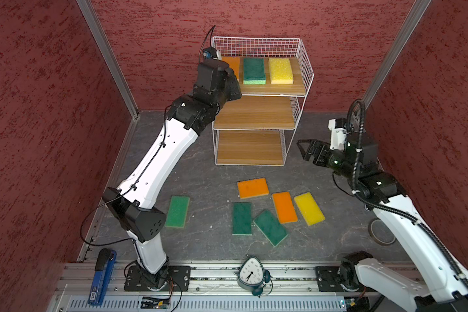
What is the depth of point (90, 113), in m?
0.908
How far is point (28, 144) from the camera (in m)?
0.636
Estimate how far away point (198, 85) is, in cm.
52.2
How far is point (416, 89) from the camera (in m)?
0.885
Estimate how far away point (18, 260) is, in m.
0.615
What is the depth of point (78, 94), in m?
0.832
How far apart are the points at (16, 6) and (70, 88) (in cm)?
26.5
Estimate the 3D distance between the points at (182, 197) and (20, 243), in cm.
47.4
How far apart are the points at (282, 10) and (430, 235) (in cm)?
79.5
